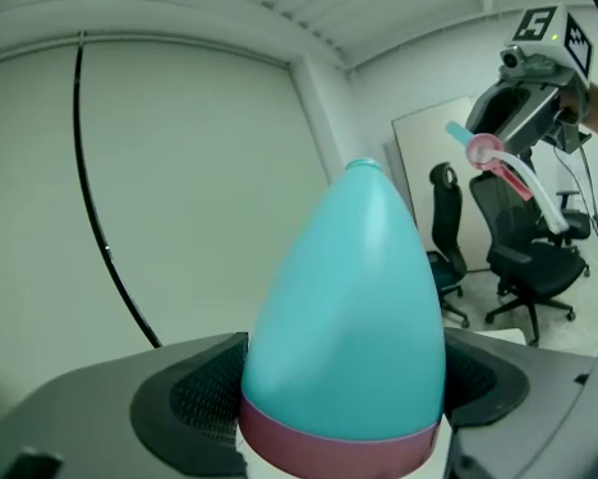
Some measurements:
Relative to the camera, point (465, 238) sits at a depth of 1.552 m.
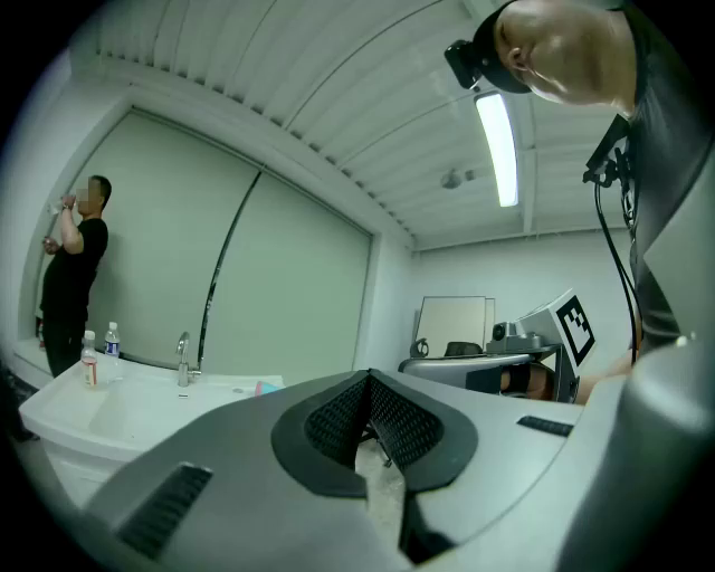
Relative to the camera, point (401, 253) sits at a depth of 2.906 m.
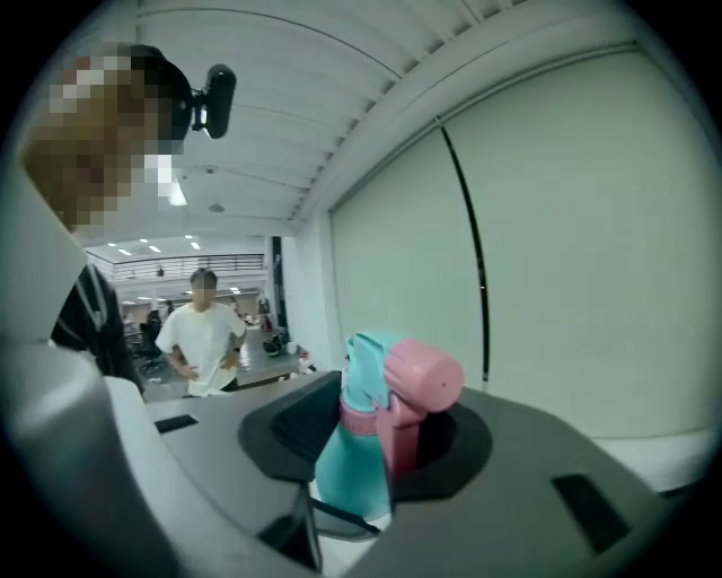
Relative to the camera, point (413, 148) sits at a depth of 1.162 m.
